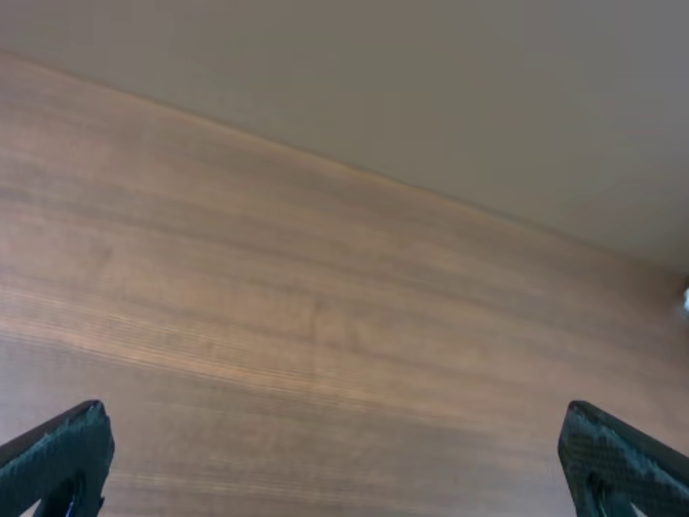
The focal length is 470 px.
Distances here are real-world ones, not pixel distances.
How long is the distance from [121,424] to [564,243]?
0.642 metres

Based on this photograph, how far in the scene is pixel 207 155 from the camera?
506 mm

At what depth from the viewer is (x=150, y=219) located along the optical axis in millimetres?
392

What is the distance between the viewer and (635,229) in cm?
71.8

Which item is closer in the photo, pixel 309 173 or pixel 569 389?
pixel 569 389

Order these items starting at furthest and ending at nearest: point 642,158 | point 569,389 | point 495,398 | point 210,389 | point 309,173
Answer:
point 642,158, point 309,173, point 569,389, point 495,398, point 210,389

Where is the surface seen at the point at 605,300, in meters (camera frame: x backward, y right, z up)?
(-0.600, 0.335, -0.054)

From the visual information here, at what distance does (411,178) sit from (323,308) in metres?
0.315

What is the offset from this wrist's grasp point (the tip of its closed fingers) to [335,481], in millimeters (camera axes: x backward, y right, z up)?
(-179, -4, -98)

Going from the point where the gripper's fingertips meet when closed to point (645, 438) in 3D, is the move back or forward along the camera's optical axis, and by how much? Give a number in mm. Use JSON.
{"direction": "back", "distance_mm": 20}

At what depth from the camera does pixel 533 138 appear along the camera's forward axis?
2.004ft

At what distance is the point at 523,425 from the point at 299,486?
19.8cm

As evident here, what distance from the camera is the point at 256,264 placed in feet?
1.304

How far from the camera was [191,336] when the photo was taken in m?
0.315

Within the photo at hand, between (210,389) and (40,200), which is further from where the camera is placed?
(40,200)

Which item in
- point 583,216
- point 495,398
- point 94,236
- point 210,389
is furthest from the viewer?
point 583,216

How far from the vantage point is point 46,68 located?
52.3cm

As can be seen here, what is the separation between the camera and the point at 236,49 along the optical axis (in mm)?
524

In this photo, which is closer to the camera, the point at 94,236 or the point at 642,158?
the point at 94,236

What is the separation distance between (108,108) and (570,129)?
56.2 cm

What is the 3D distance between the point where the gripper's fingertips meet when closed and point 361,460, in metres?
0.218

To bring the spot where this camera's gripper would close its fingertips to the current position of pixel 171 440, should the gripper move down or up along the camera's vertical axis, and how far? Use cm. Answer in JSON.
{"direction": "down", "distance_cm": 6.7}

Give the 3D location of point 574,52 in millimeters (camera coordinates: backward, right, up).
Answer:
(-542, 268, 240)

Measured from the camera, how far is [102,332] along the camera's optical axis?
0.960ft

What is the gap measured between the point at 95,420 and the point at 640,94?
2.245 feet

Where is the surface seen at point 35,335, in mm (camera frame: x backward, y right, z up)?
(-273, -185, -46)

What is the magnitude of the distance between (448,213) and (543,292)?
155 millimetres
